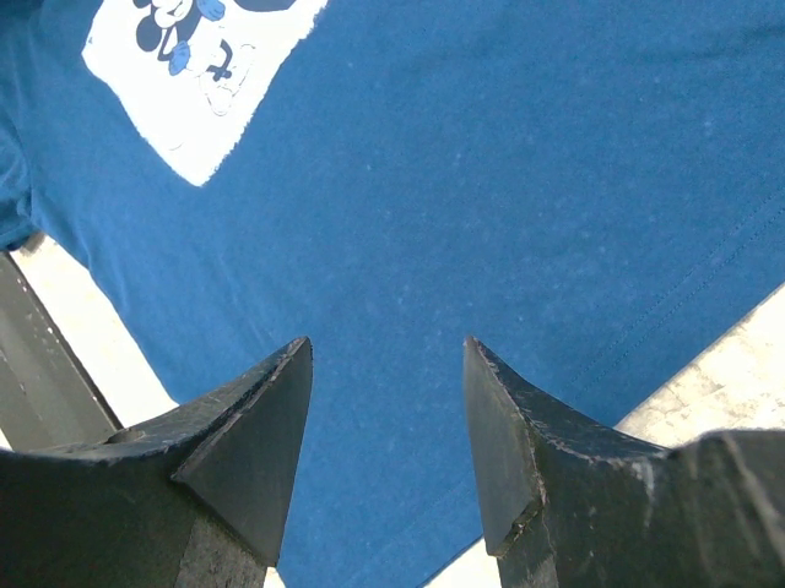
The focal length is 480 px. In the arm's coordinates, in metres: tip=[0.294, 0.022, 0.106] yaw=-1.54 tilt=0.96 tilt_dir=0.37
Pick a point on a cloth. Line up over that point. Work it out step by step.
Cloth: pixel (546, 180)
Spot straight below the gripper: (479, 330)
Gap right in the picture ≈ 0.033 m
Gap up in the picture ≈ 0.069 m
Picture right, in the arm's axes = (cos(yaw), sin(yaw)) = (cos(-1.54), sin(-1.54)) = (0.031, -1.000)
Picture up, in the arm's axes = (-sin(yaw), cos(yaw)) = (1.000, 0.031)
Move = gap right * picture right + gap up * picture up = 0.033 * (0.031, -1.000) + 0.069 * (1.000, 0.031) = (0.070, -0.031) m
Target = tip + move = (0.294, 0.022) + (0.070, -0.031) = (0.364, -0.009) m
Length of the move = sqrt(0.070^2 + (-0.031)^2) = 0.077 m
Lined up before moving (within 0.02 m)? 0.077 >= 0.02, so no
